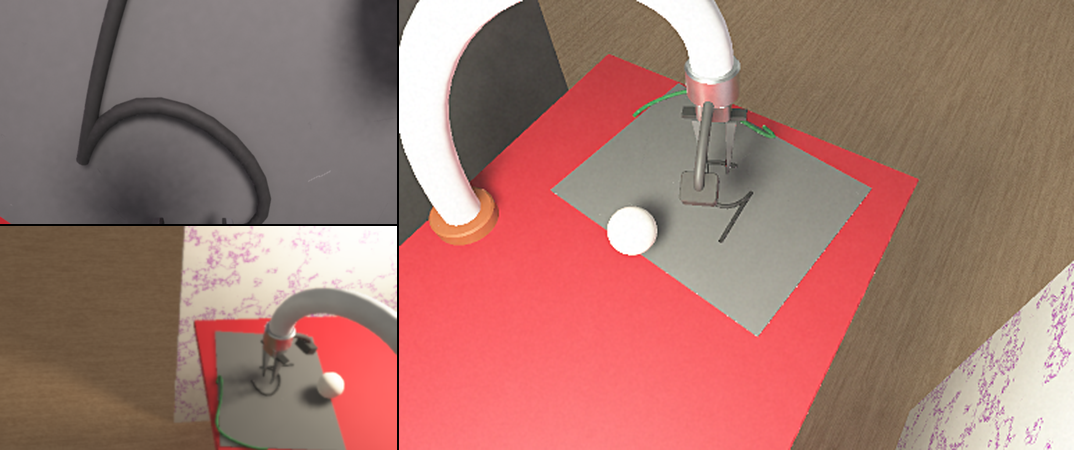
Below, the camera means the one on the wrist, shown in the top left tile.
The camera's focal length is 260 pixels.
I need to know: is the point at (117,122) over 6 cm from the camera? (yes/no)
Yes

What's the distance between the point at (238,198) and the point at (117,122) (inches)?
approx 3 in

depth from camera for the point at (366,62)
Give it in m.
Approximately 0.09 m.

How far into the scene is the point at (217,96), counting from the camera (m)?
Close to 0.10 m.

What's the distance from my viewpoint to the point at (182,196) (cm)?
Somewhere near 13 cm.

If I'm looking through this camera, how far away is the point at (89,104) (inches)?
4 in from the camera.

